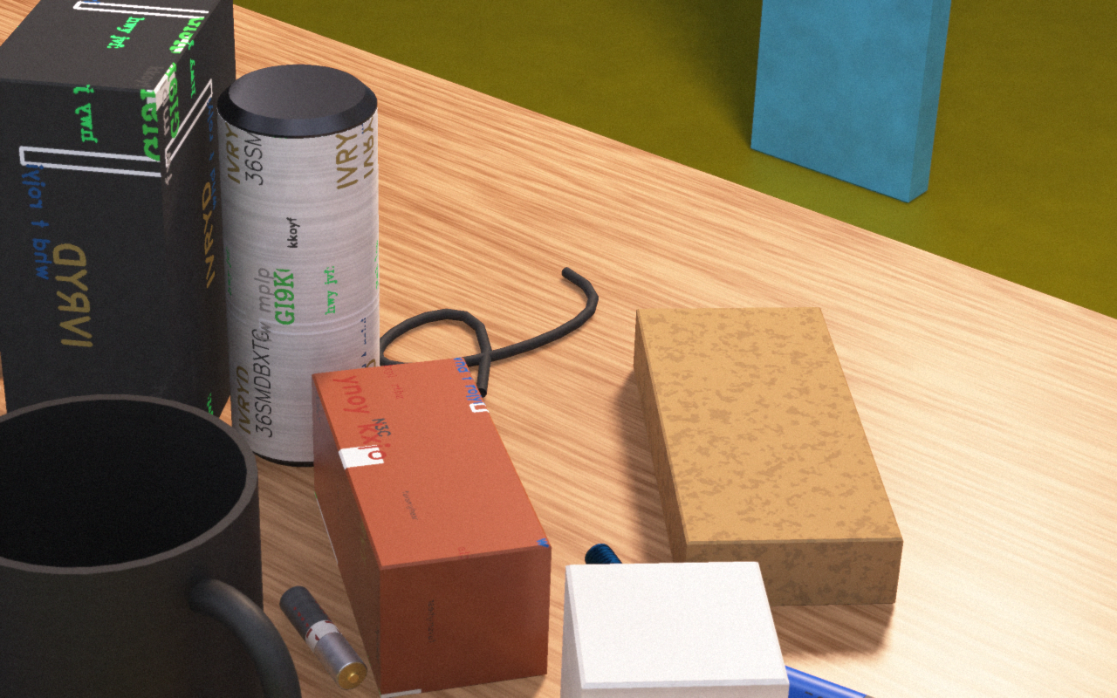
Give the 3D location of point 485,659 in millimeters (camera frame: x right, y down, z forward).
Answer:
(-22, 95, 697)

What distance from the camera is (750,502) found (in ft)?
2.452

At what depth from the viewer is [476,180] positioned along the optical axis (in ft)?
3.306

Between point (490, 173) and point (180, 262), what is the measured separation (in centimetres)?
28.0

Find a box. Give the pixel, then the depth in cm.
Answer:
[764,453], 77.3 cm

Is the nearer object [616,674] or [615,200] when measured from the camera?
[616,674]

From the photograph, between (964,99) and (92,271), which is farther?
(964,99)

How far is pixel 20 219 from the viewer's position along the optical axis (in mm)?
737

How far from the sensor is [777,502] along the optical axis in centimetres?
74.7

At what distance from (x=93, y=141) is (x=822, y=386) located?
0.269m

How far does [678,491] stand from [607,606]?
0.369 feet

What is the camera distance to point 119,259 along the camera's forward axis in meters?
0.740

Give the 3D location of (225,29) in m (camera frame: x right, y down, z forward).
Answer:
(-0.115, -0.110, 0.788)

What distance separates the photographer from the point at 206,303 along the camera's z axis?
795 millimetres

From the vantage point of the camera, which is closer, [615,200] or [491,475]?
[491,475]

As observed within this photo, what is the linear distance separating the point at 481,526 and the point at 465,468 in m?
0.032

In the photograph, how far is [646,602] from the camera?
2.123 feet

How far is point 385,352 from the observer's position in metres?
0.876
